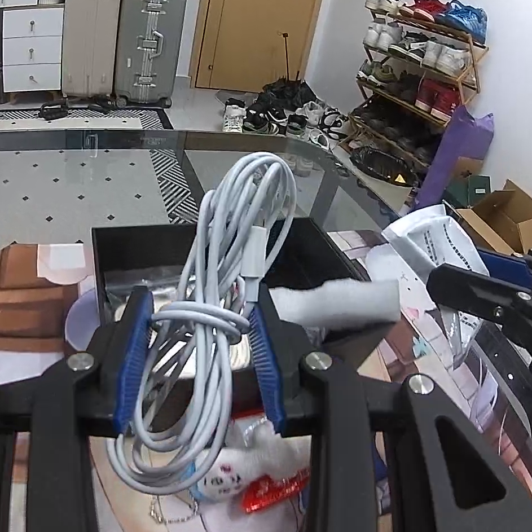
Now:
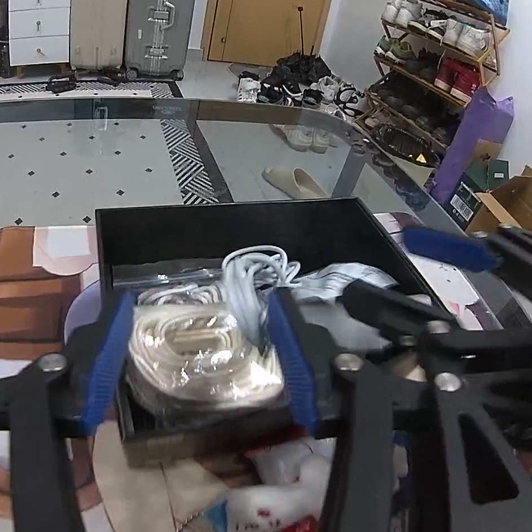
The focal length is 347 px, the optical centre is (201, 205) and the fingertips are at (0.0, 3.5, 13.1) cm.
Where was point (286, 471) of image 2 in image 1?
[245, 436]
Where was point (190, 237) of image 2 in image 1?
[177, 252]
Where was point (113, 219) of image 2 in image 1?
[107, 236]
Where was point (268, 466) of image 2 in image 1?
[231, 433]
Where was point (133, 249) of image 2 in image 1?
[123, 260]
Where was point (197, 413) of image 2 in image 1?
[183, 399]
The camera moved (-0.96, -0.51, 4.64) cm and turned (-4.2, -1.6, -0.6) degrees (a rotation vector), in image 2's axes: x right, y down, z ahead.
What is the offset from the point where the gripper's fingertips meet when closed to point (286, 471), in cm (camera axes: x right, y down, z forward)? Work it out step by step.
Match in image 1: (245, 436)
Lens distortion: too large to triangulate
Depth by eye ≈ 12.3 cm
Right of the camera ≈ 4.0 cm
Down from the camera ≈ 12.4 cm
Offset = (right, down, depth) - fingertips = (4.0, 12.4, 12.3) - (0.0, 3.5, 13.1) = (4.0, 8.9, -0.8) cm
Would the fingertips close on that exact spot? no
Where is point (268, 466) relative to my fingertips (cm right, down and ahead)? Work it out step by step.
Match in image 1: (231, 433)
Lens distortion: too large to triangulate
Depth by eye ≈ 13.4 cm
Right of the camera ≈ 3.4 cm
Down from the camera ≈ 12.9 cm
Offset = (right, down, depth) - fingertips = (3.4, 12.9, 13.4) - (0.0, 3.5, 13.1) = (3.4, 9.4, 0.3) cm
Would the fingertips close on that exact spot? no
